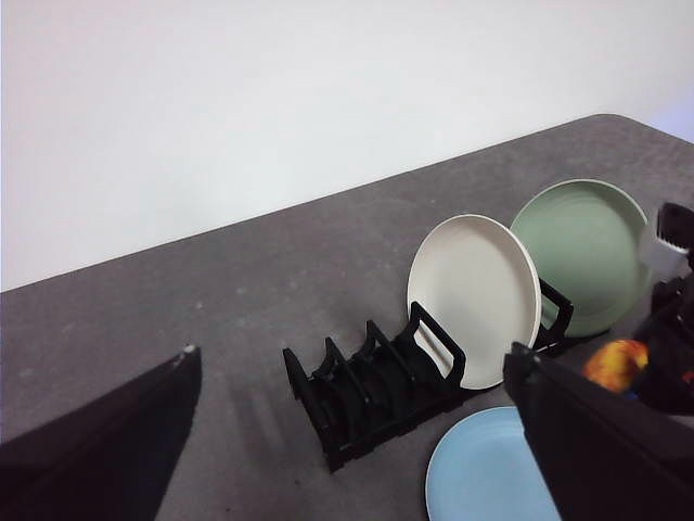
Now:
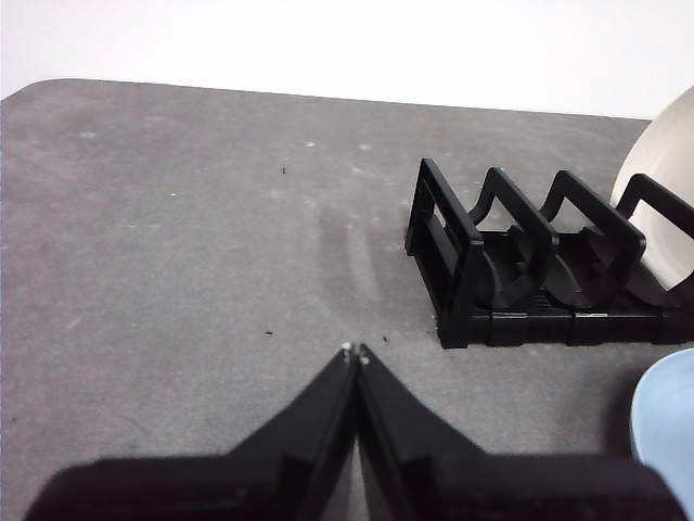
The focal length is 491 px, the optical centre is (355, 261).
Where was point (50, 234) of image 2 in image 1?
hidden
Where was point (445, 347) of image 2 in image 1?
[332, 472]
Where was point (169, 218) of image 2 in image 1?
hidden
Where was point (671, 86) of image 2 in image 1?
[448, 134]
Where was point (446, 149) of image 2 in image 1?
[300, 267]
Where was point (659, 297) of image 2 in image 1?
[441, 385]
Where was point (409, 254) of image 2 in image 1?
[296, 398]
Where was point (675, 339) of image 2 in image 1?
[456, 405]
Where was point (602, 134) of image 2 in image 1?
[408, 196]
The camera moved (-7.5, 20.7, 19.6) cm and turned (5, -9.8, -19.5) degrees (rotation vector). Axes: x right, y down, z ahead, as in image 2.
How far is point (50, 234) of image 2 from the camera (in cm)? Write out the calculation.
Same point in image 1: hidden, so can't triangulate
Depth ~ 36.5 cm
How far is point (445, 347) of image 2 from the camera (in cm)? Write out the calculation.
Same point in image 1: (332, 472)
Lens distortion: small
Corrected for the turn = (332, 472) rotated by (-5, 9.8, 19.5) degrees = (336, 516)
Shift in y = 516 - 347 = 169 px
Pixels from centre = 516 - 261 = 255 px
Depth = (focal length * move down - pixels from centre * move ahead) / shift = (491 * 20.7 - 255 * 19.6) / 169 = (10163.7 - 4998) / 169 = 5165.7 / 169 = 30.6 cm
